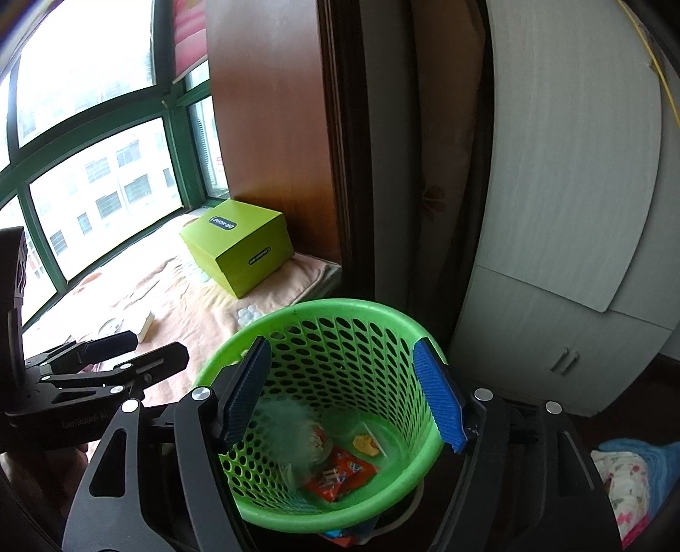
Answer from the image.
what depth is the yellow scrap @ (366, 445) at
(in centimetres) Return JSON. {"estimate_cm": 34.9}
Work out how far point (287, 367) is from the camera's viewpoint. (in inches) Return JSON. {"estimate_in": 14.0}
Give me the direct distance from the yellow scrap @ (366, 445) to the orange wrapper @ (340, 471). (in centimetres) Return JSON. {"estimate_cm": 6.3}
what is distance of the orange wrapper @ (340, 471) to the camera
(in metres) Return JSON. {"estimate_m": 0.308}
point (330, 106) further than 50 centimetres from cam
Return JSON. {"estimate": false}
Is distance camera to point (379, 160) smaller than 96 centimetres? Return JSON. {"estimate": true}
